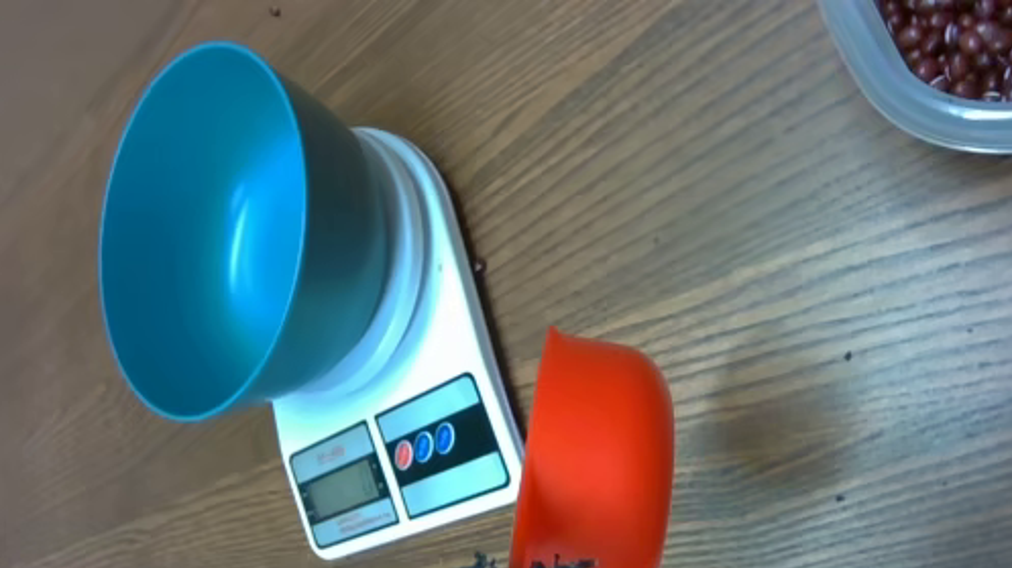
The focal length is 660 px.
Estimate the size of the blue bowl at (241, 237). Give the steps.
True size ≈ 15.6 cm
Opposite edges: (216, 42), (259, 400)
Size in pixels = √((259 - 216)² + (400 - 42)²) = 361 px
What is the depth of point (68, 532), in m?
0.570
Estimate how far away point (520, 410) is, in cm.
31.5
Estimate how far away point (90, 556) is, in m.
0.547
